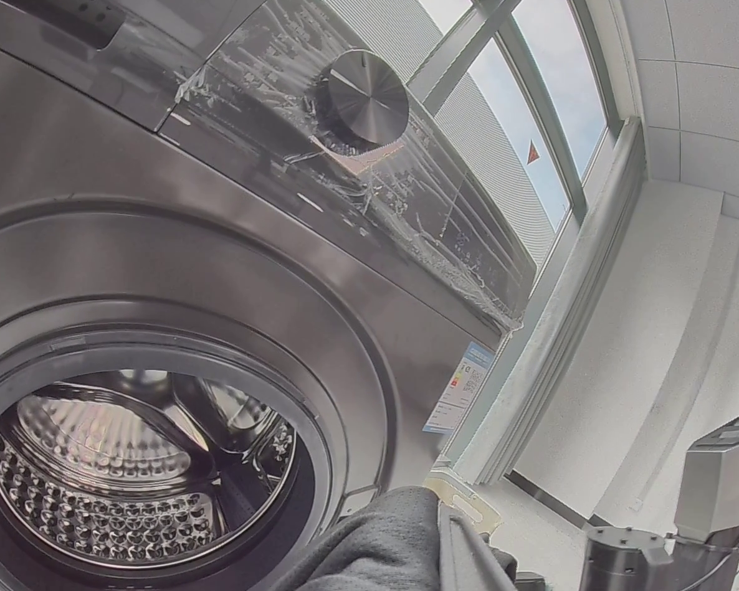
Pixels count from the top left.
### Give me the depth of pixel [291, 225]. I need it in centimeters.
19.3

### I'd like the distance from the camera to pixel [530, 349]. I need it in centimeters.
171.5

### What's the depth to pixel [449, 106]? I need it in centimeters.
109.9

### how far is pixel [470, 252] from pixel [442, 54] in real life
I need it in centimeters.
114.1

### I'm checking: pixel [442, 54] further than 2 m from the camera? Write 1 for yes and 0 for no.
0

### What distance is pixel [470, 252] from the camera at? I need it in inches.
11.1

